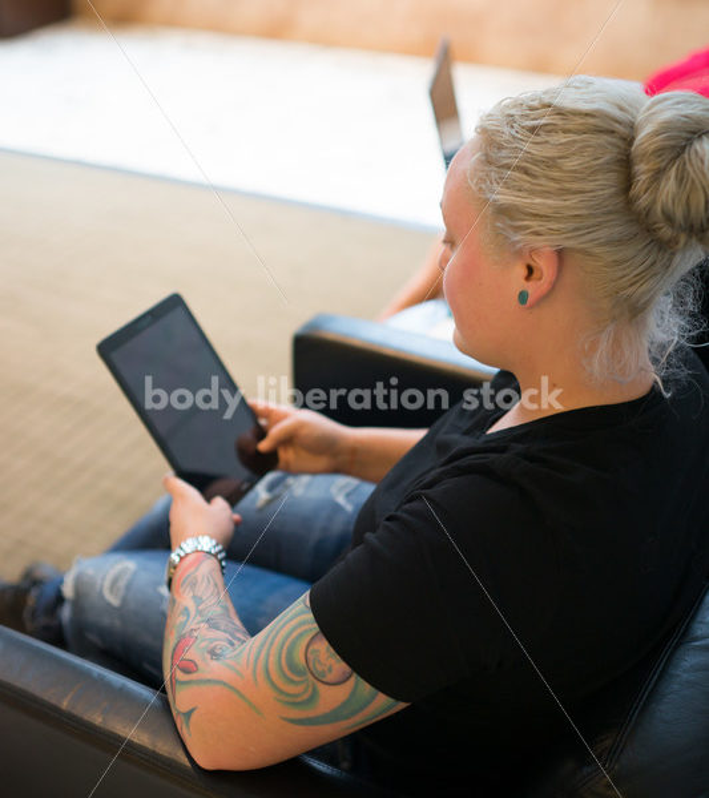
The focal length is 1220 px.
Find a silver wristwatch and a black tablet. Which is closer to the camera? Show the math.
Silver wristwatch: pixel (190, 548), depth ≈ 123.2 cm
Black tablet: pixel (188, 400), depth ≈ 139.1 cm
Comparison: 123.2 < 139.1
Answer: silver wristwatch
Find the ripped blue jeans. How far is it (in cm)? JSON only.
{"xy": [253, 569], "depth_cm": 138.0}
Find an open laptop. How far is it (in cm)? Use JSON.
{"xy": [446, 103], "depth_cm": 182.9}
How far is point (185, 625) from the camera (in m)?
1.14
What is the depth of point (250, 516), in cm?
144.6
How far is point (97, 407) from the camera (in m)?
2.12
